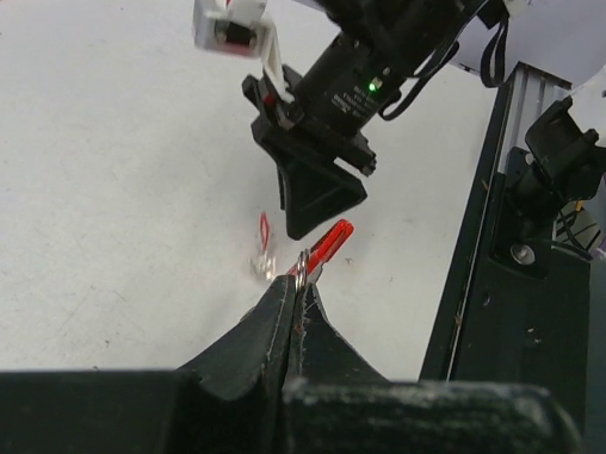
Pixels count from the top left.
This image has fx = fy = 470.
Operator: How distant is pixel (x=464, y=217) from pixel (x=604, y=411)? Give it in millimeters. Roughly is fine. Leave out the unit.
Robot: 249
Operator: Tell me how far into the scene pixel (x=431, y=372) sits, measured from the camera. Give it in millimeters. Roughly is fine. Leave out the unit.
Robot: 449
Operator: Does pixel (x=156, y=70) sit beyond the 300 mm mark from the camera? (Y/N)
Robot: Y
Operator: So how far away from us is pixel (x=415, y=365) in this picture? Give it in millimeters. Roughly is fine. Leave out the unit.
Robot: 449
